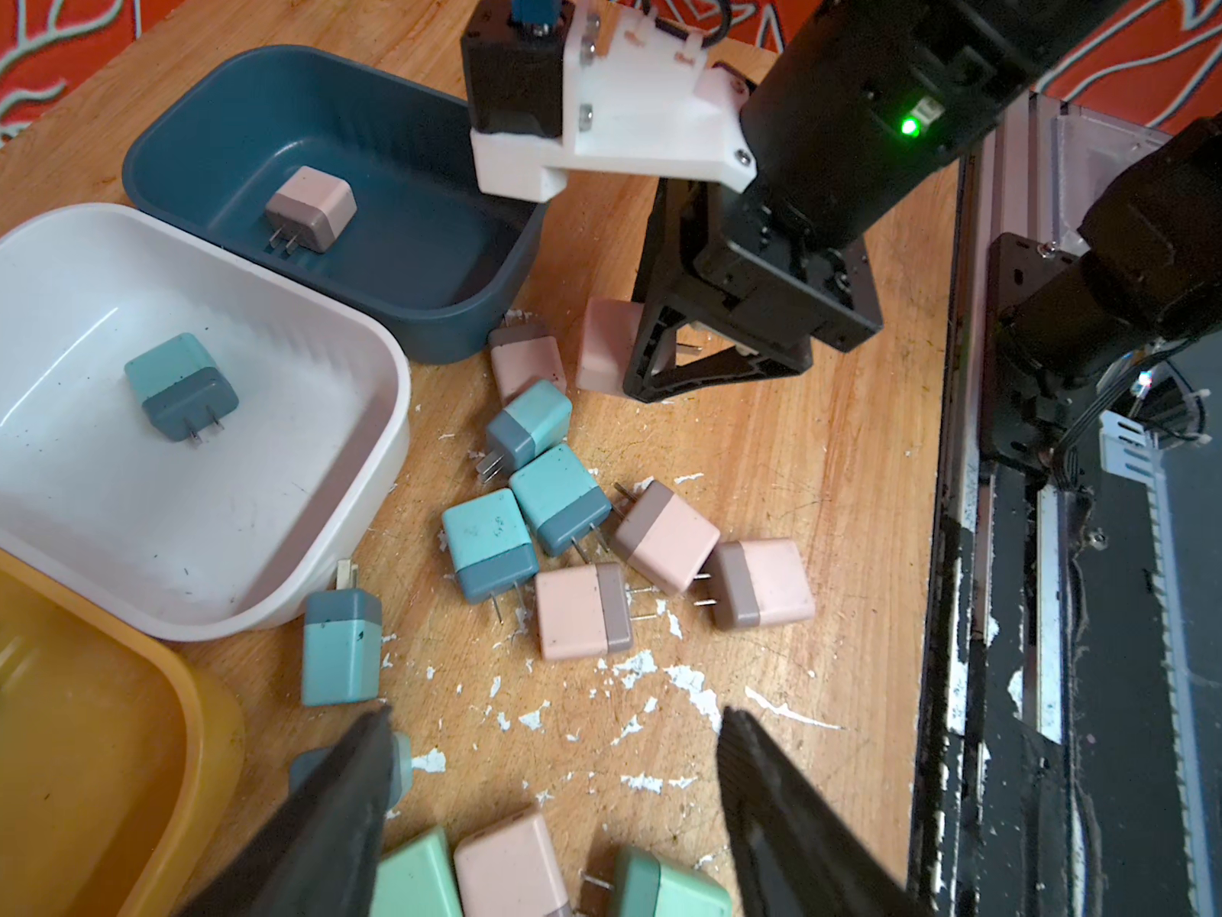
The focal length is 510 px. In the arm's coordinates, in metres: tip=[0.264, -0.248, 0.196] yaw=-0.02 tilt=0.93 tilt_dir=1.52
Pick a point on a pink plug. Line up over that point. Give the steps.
Pink plug: at (308, 208)
Where the gripper would land: (534, 724)
Error right in the image ≈ -0.156 m
Error up in the image ≈ 0.289 m
Image right, in the arm's axes = (cos(yaw), sin(yaw)) = (cos(-0.02), sin(-0.02)) = (1.000, -0.020)
Image up, in the arm's axes = (-sin(yaw), cos(yaw)) = (0.020, 1.000)
Move = error right * image right + error up * image up = -0.156 * (1.000, -0.020) + 0.289 * (0.020, 1.000) = (-0.150, 0.292) m
Target = tip + move = (0.264, -0.248) + (-0.150, 0.292) = (0.114, 0.044) m
Length of the move = sqrt((-0.150)^2 + 0.292^2) = 0.328 m
Lined up before moving (within 0.02 m)? 0.328 >= 0.02, so no
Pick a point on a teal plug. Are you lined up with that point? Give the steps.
Teal plug: at (180, 398)
Where the gripper would land: (534, 724)
Error right in the image ≈ -0.198 m
Error up in the image ≈ 0.150 m
Image right, in the arm's axes = (cos(yaw), sin(yaw)) = (cos(-0.02), sin(-0.02)) = (1.000, -0.020)
Image up, in the arm's axes = (-sin(yaw), cos(yaw)) = (0.020, 1.000)
Move = error right * image right + error up * image up = -0.198 * (1.000, -0.020) + 0.150 * (0.020, 1.000) = (-0.195, 0.154) m
Target = tip + move = (0.264, -0.248) + (-0.195, 0.154) = (0.069, -0.094) m
Length of the move = sqrt((-0.195)^2 + 0.154^2) = 0.248 m
Lined up (within 0.02 m)? 0.248 >= 0.02, so no
